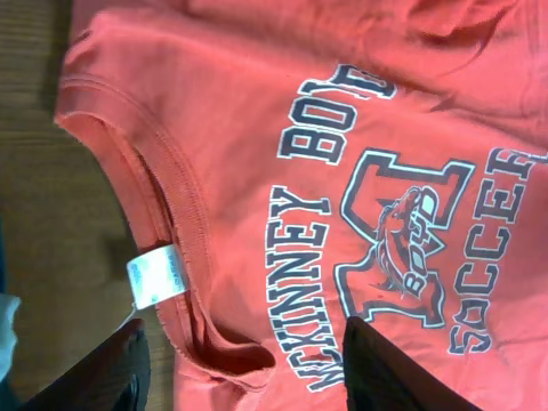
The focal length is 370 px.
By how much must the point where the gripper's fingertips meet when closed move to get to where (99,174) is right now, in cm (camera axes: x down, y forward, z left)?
(-5.2, 11.1, 9.2)

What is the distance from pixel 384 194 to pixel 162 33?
7.23 inches

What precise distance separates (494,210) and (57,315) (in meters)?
0.342

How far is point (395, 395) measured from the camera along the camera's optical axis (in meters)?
0.065

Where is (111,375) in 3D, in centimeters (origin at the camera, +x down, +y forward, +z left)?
(3.2, 6.8, 3.1)

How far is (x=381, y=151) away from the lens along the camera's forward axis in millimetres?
267

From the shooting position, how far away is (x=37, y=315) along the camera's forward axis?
0.701 ft

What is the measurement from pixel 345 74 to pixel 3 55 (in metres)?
0.189

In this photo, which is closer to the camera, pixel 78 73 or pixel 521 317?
pixel 78 73

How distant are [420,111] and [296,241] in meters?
0.125

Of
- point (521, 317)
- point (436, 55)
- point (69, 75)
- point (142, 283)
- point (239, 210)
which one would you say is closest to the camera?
point (69, 75)

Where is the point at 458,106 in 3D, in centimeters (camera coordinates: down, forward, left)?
(-7.2, 27.8, -13.4)

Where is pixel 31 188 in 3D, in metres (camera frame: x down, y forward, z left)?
(-0.009, 0.195, 0.134)

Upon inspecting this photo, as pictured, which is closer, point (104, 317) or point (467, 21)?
point (104, 317)

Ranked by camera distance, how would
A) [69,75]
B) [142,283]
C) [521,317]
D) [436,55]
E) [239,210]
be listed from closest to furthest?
1. [69,75]
2. [142,283]
3. [239,210]
4. [436,55]
5. [521,317]

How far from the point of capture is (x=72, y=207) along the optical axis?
20.5 centimetres

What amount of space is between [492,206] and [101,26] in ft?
1.042

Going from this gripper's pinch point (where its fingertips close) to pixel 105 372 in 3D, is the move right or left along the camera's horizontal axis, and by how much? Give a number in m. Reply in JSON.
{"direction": "left", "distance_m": 0.024}

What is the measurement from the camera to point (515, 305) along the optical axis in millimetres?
371

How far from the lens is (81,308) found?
223 millimetres

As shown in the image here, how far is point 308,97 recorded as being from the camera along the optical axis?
23.4cm

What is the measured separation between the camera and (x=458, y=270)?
329 mm

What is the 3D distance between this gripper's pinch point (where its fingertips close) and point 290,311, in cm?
18.1

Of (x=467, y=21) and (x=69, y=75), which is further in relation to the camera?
(x=467, y=21)

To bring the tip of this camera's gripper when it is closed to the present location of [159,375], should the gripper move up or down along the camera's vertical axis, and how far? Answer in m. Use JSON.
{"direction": "down", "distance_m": 0.086}

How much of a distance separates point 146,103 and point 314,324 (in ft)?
0.638

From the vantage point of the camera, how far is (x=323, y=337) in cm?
28.7
